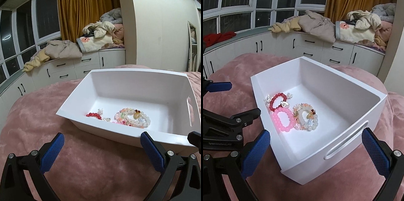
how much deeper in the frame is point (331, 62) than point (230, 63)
approximately 81.0 cm

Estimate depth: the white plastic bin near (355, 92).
approximately 19.6 cm

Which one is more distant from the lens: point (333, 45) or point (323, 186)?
point (333, 45)

